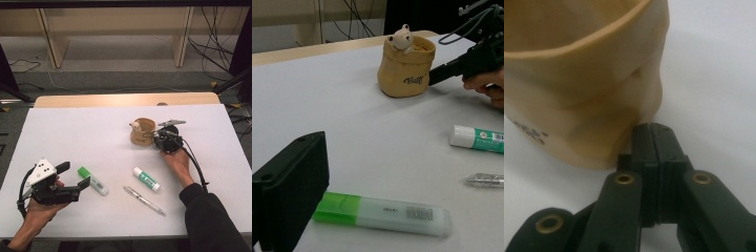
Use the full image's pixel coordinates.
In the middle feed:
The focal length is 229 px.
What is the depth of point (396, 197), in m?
0.224
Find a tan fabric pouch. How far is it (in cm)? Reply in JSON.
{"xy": [405, 67], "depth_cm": 33.3}
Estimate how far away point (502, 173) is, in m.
0.269
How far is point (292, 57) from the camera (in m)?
0.461
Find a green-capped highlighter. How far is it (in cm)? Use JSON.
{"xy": [385, 214], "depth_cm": 19.3}
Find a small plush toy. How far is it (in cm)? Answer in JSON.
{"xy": [402, 37], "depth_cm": 31.1}
